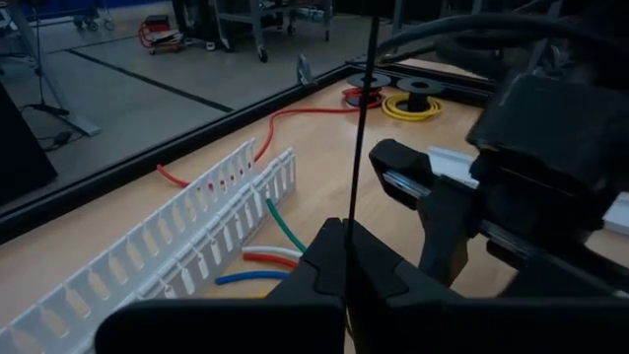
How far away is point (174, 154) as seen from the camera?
0.378m

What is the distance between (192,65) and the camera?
314.6 centimetres

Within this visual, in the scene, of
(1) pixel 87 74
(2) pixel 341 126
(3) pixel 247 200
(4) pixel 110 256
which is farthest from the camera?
(1) pixel 87 74

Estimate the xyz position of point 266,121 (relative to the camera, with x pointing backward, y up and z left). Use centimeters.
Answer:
(-45.6, 7.9, 6.8)

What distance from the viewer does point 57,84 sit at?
211.4 centimetres

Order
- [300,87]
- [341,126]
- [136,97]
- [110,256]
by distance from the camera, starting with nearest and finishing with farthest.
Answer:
[110,256]
[341,126]
[300,87]
[136,97]

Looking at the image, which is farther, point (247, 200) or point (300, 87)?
point (300, 87)

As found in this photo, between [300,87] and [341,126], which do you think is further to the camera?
[300,87]

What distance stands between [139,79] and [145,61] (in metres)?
0.558

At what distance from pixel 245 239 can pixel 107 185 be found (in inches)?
6.92

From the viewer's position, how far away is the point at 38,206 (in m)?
0.292

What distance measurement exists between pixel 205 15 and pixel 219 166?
3.733 meters

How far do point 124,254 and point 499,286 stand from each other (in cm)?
26.6

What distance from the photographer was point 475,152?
0.379 metres

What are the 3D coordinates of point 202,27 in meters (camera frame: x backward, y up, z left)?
(-3.525, 1.656, 1.236)

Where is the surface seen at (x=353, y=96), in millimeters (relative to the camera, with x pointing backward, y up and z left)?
(-499, 126, -61)

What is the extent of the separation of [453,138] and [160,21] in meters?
4.012

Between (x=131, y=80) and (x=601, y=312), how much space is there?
3425 millimetres

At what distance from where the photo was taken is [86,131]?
203.8 cm

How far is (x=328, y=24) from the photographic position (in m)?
3.888

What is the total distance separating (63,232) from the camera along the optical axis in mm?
287

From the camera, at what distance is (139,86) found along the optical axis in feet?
8.974
